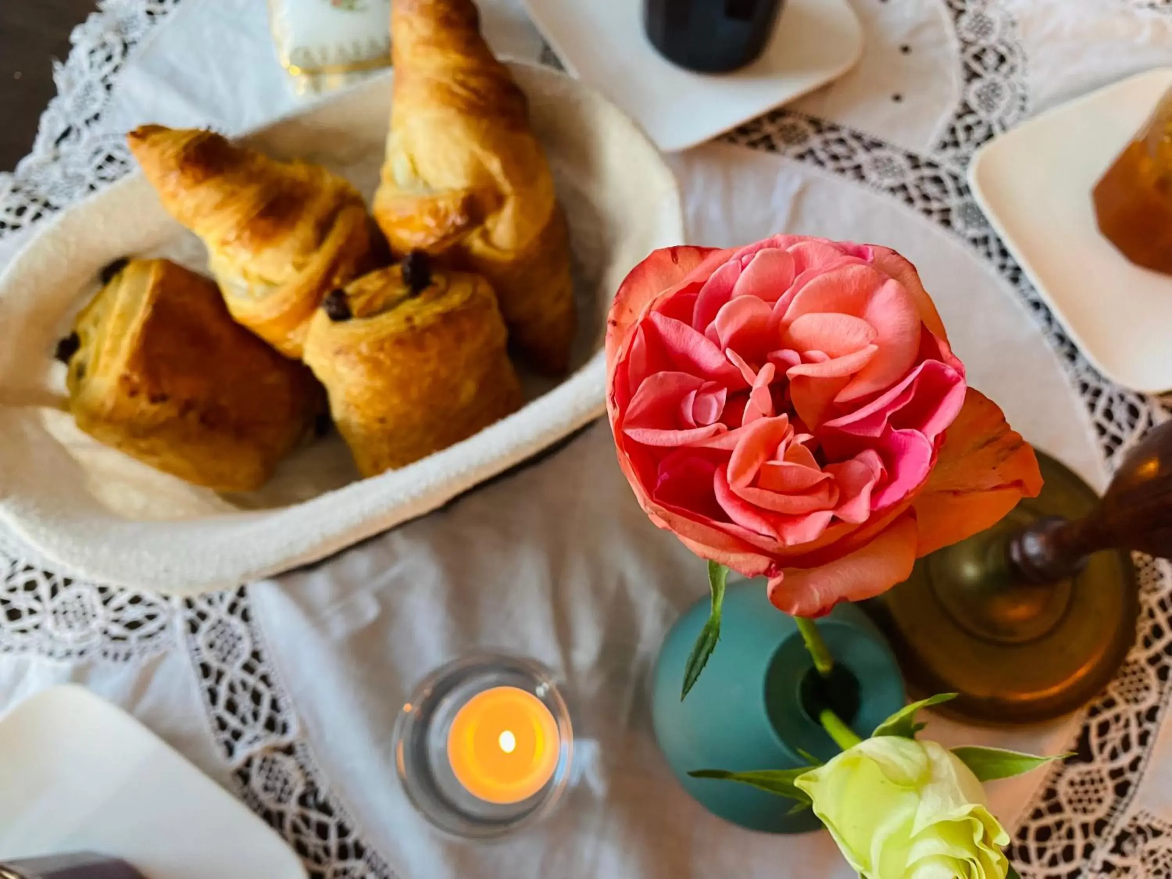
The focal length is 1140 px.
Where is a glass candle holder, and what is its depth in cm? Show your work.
Position in the image: (485, 744)
Edge pixels: (441, 829), (530, 660)
Size in pixels = √((530 − 441)² + (829 − 660)²) = 191 px
True size ≈ 7.1 cm
Depth = focal length × true size / size in pixels = 1140 × 7.1 / 191 = 42.4 cm
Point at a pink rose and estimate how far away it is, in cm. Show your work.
Position in the image: (803, 415)
Edge pixels: (613, 306), (989, 524)
Size in pixels = √((989 − 613)² + (524 − 306)²) = 435 px
True size ≈ 8.9 cm
Depth = focal length × true size / size in pixels = 1140 × 8.9 / 435 = 23.3 cm
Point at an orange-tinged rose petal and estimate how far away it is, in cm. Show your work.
Position in the image: (974, 476)
Edge pixels: (926, 554), (1004, 416)
Size in pixels = √((1004 − 926)² + (554 − 416)²) = 159 px
True size ≈ 3.4 cm
Depth = focal length × true size / size in pixels = 1140 × 3.4 / 159 = 24.4 cm
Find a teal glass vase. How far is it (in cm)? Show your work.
Position in the image: (764, 701)
Edge pixels: (668, 762), (877, 631)
Size in pixels = √((877 − 668)² + (762 − 631)²) = 247 px
True size ≈ 7.8 cm
Depth = focal length × true size / size in pixels = 1140 × 7.8 / 247 = 36.0 cm
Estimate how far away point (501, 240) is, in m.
0.432
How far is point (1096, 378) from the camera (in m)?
0.470
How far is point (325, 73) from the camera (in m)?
0.504
